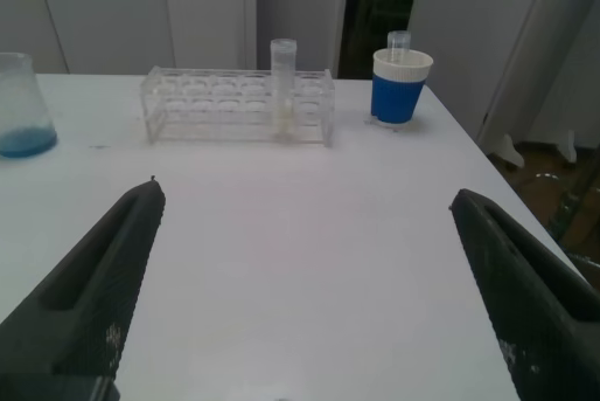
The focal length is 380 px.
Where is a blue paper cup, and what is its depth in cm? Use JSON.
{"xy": [399, 77], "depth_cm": 48.9}
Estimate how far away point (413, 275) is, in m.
0.326
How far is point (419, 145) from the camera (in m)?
0.499
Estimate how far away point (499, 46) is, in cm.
140.7
